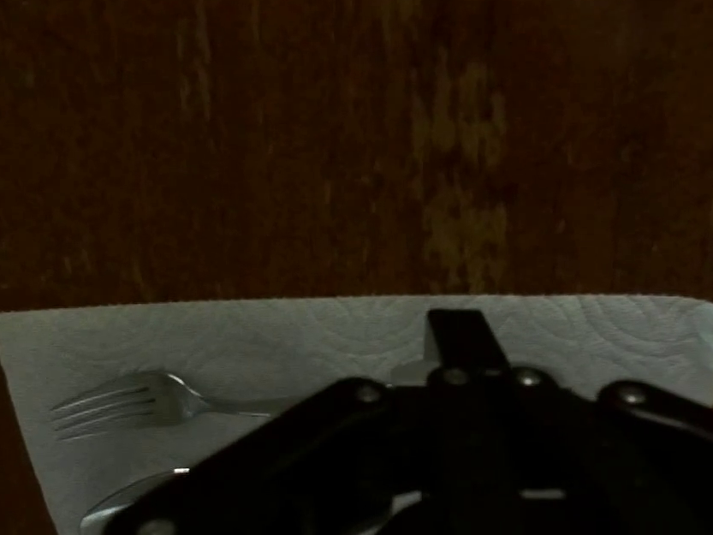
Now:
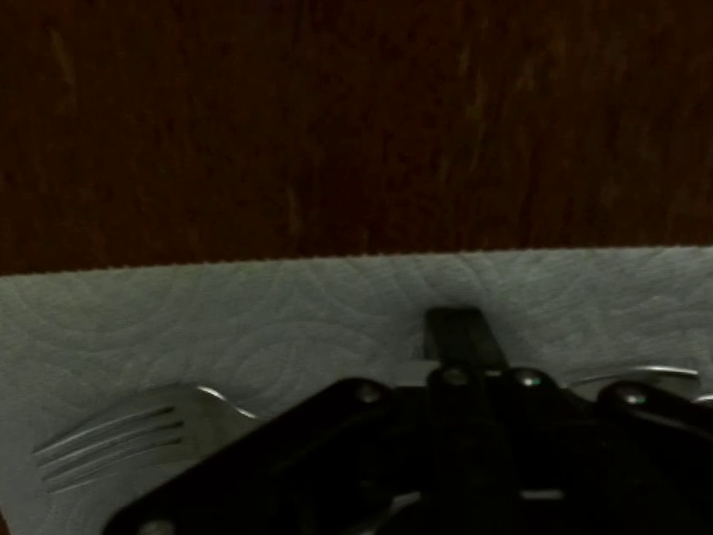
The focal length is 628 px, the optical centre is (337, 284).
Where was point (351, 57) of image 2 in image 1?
out of view
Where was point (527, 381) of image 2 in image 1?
on the gripper
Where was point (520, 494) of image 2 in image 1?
on the gripper
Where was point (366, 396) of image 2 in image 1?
on the gripper
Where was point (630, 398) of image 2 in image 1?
on the gripper
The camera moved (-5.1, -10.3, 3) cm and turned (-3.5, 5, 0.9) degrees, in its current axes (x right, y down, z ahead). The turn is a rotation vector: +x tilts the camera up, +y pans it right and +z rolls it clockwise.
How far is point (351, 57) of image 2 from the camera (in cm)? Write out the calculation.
In image 1: out of view, so can't triangulate
Depth ~ 13.9 cm
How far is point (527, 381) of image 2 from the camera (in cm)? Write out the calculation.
In image 1: it moves with the camera, so can't triangulate
Depth ~ 12.6 cm
